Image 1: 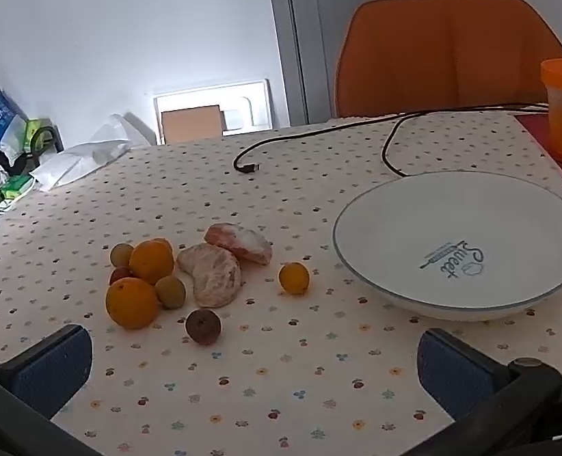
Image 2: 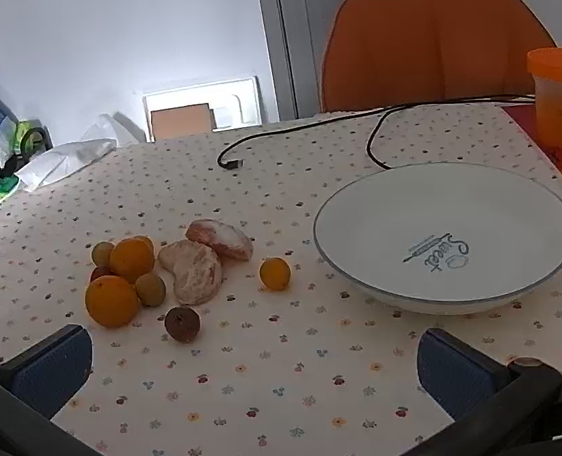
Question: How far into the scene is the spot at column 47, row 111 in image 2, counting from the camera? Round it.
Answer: 2.0 meters

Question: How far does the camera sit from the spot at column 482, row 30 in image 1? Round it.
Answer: 0.9 meters

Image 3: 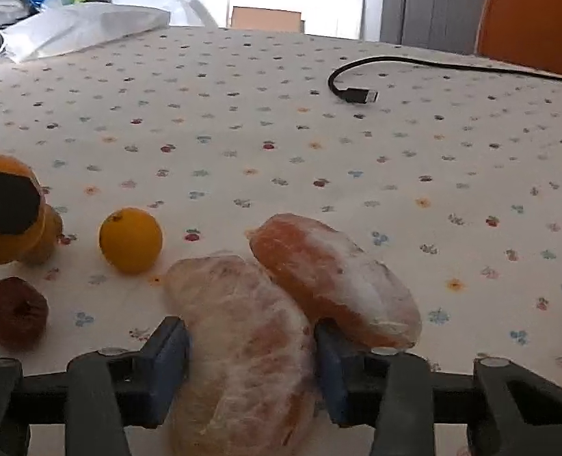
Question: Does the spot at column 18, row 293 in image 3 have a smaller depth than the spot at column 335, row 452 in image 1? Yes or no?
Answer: yes

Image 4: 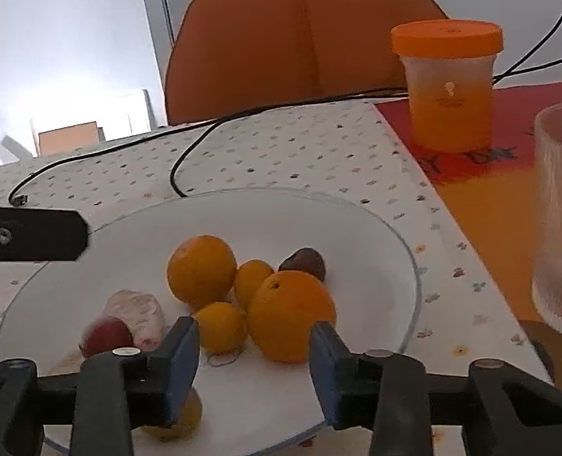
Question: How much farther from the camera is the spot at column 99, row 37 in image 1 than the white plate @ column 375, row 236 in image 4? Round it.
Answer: 1.6 meters

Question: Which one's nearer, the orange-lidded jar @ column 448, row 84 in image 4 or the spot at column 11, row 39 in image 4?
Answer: the orange-lidded jar @ column 448, row 84 in image 4

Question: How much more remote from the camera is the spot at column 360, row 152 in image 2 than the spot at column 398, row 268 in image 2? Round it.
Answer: 0.2 meters

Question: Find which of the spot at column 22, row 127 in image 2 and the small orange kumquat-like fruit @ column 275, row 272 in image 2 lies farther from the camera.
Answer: the spot at column 22, row 127 in image 2

